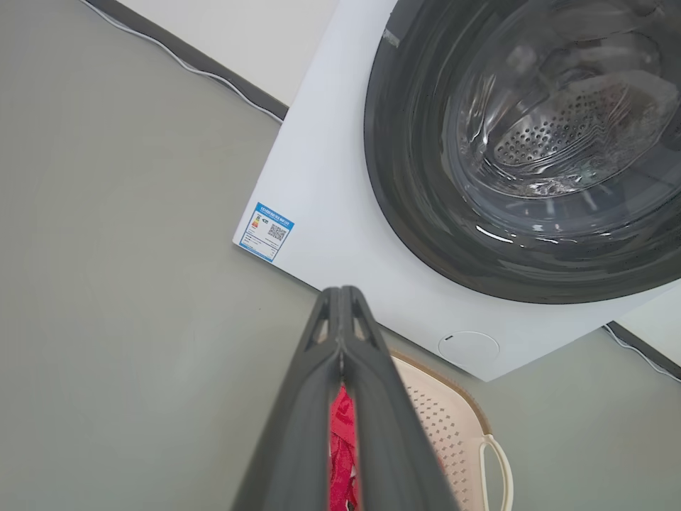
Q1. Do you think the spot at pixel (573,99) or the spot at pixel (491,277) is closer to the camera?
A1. The spot at pixel (573,99).

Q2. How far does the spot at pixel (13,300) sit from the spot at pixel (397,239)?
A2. 51.2 cm.

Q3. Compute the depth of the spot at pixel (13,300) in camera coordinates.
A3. 41.8 cm.

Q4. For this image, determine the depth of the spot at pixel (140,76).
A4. 88.0 cm.

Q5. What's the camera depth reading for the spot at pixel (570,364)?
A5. 101.8 cm.

